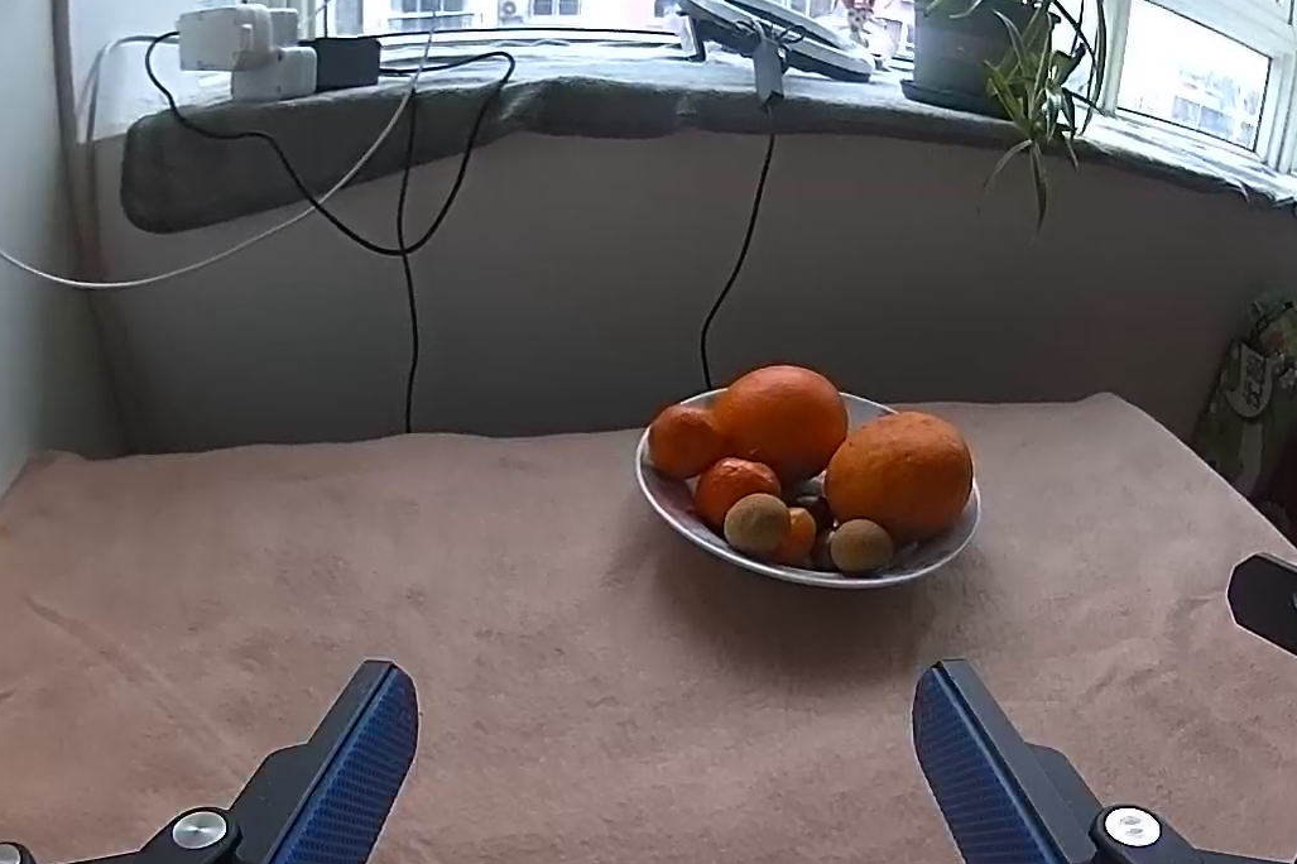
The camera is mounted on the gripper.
Q: So how far away from us is the plate in this picture?
(A) 25 inches
(B) 9 inches
(C) 43 inches
(D) 15 inches
A: D
Q: Verify: width of the bumpy orange @ x=902, y=475 > 1 inch?
(A) No
(B) Yes
A: B
Q: In this picture, how far from the camera is the windowsill @ x=571, y=87?
(A) 10 inches
(B) 19 inches
A: B
